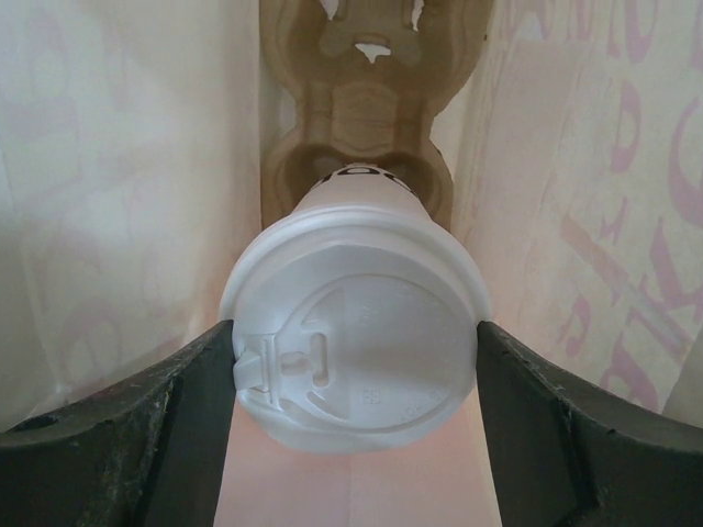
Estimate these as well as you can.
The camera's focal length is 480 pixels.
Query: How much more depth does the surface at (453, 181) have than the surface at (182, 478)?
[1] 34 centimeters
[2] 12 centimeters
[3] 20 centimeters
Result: [3] 20 centimeters
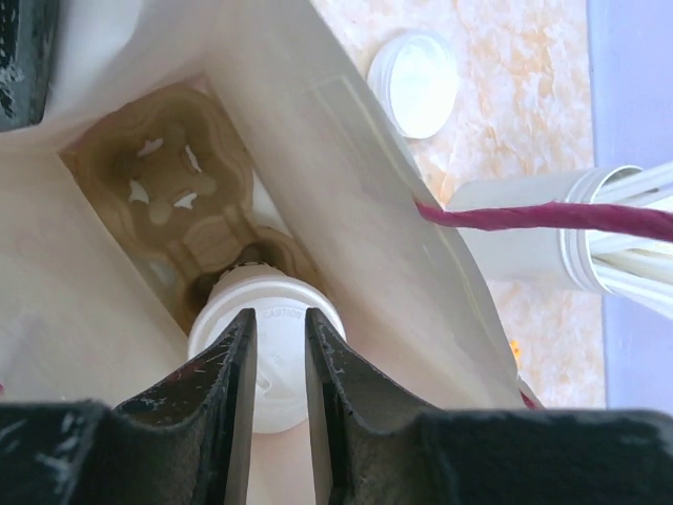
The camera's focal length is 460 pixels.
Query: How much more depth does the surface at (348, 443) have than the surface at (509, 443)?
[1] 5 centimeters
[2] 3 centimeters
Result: [2] 3 centimeters
